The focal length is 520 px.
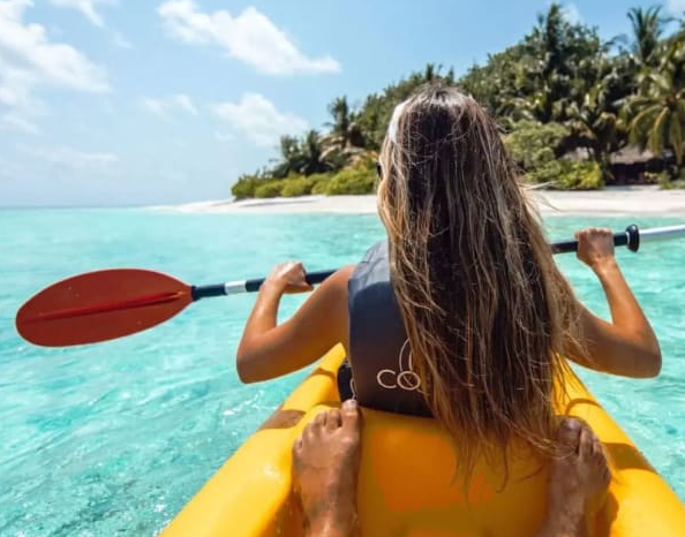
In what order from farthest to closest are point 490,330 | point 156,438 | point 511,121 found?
1. point 511,121
2. point 156,438
3. point 490,330

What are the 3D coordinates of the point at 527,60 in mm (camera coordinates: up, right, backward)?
(9666, 8594, -24059)

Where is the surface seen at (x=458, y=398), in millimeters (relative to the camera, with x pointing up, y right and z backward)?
(-252, 225, -1022)

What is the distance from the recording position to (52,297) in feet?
7.69

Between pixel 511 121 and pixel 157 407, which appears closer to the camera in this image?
pixel 157 407

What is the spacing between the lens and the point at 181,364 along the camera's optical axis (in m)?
3.88

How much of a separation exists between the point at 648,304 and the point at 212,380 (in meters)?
3.91

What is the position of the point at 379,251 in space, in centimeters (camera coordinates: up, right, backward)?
(4, 8, -112)

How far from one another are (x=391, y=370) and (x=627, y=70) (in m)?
24.7

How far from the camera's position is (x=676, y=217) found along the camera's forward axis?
1006cm

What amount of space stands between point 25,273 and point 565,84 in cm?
2145

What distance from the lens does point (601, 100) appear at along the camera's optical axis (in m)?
20.2

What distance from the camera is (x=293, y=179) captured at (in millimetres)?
29062

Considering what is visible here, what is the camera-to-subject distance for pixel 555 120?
2117 centimetres

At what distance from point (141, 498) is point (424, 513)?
4.69 ft

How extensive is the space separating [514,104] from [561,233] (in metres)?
15.1

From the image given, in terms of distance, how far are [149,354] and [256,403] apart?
1563 mm

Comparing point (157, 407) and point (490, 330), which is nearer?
point (490, 330)

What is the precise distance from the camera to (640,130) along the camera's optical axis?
18.0 metres

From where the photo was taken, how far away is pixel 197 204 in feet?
121

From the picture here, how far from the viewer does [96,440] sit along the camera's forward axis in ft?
8.78

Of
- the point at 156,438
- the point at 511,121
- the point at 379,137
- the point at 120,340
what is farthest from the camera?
the point at 379,137

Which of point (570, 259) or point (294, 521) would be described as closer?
point (294, 521)
